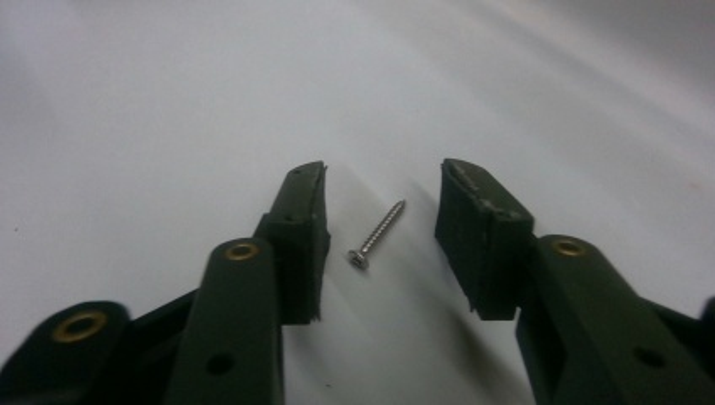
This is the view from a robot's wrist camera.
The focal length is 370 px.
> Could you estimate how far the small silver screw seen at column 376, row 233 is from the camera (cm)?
Approximately 10.8cm.
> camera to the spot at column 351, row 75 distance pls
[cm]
About 14.0cm from the camera.
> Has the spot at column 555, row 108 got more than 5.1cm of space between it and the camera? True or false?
True.
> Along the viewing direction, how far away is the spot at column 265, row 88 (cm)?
Looks like 13.9cm.
